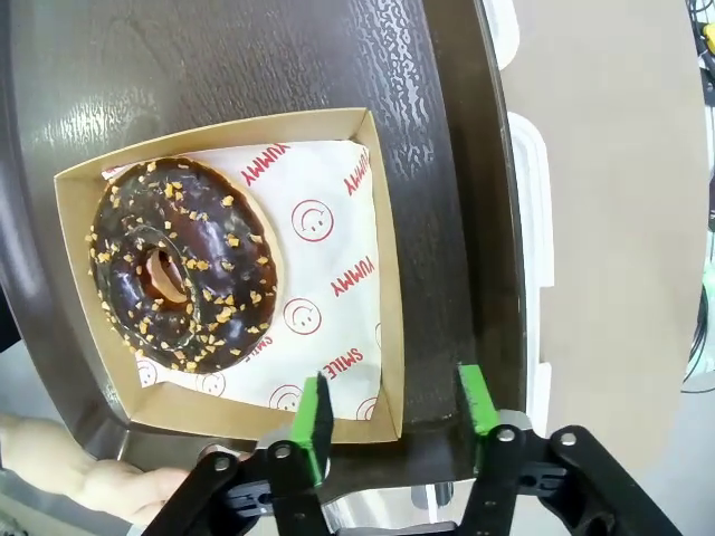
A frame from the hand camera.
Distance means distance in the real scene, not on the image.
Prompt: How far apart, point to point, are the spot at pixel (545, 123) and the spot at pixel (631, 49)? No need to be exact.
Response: 6 inches

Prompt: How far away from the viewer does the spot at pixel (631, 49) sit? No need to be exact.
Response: 12 inches

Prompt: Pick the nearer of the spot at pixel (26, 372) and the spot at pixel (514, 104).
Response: The spot at pixel (514, 104)

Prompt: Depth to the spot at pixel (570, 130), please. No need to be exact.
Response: 14 inches

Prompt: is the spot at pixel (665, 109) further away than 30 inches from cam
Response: No

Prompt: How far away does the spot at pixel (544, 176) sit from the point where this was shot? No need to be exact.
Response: 14 inches

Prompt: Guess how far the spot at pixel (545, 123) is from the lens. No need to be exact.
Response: 14 inches

